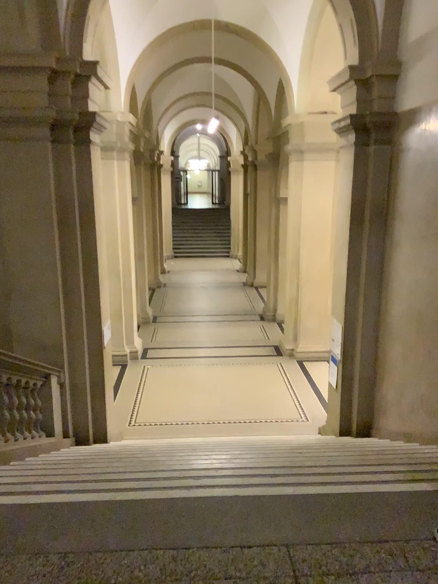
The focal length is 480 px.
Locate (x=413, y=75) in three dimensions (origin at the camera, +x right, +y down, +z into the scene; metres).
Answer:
(1.83, -1.97, 4.53)

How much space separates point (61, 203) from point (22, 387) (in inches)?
75.0

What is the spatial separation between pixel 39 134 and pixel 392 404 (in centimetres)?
450

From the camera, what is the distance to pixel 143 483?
2.10 m

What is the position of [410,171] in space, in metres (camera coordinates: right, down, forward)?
(1.87, -1.11, 4.67)

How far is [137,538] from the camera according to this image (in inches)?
70.0

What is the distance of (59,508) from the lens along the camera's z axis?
77.1 inches

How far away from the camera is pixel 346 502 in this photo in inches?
77.8

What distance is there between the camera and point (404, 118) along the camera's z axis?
15.6ft

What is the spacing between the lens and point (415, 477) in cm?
232

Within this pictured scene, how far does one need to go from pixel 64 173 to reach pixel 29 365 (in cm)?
200

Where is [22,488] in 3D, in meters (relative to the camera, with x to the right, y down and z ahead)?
(-0.85, 0.88, 2.09)

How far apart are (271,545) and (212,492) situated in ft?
1.21

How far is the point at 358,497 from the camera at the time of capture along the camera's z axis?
2.00 metres

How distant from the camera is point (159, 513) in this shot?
6.29ft

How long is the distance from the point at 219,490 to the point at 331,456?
1194 mm

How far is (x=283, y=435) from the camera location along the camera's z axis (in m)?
5.00
